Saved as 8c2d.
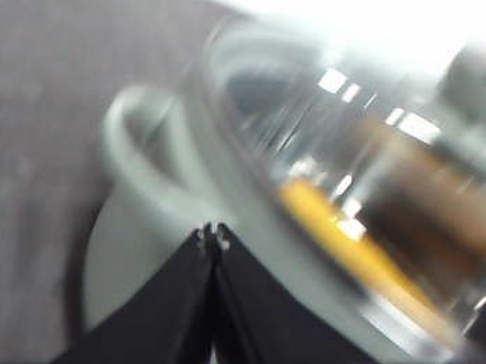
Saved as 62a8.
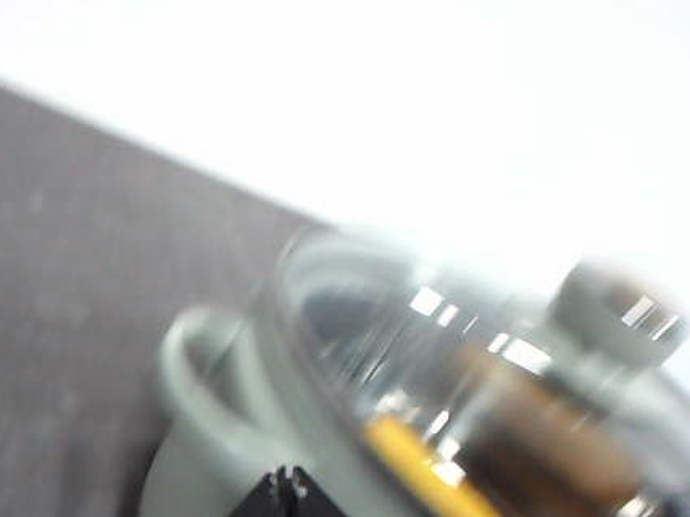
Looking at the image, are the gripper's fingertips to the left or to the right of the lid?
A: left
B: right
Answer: A: left
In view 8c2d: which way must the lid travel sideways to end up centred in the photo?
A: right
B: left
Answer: B: left
